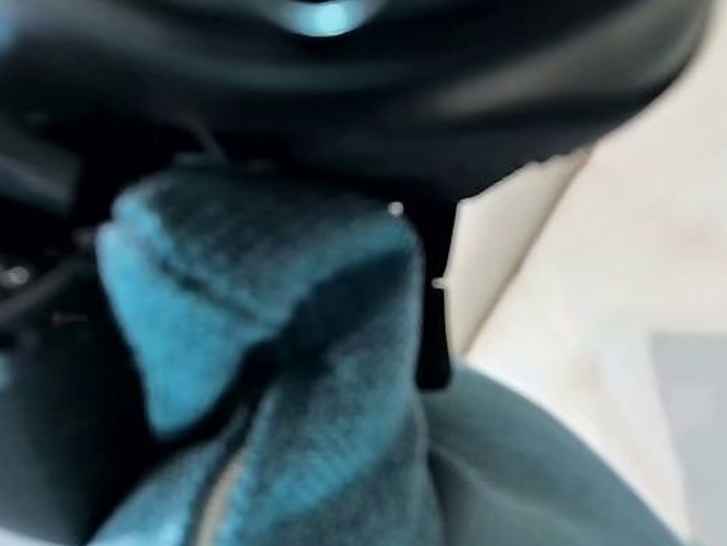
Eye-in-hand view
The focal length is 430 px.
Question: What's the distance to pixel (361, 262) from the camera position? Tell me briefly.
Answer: 0.069 m.

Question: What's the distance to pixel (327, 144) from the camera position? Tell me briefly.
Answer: 0.064 m.

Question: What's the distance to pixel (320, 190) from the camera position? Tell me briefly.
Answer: 0.069 m.

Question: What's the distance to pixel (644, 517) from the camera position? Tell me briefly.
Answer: 0.088 m.

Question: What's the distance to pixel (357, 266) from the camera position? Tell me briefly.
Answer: 0.068 m.

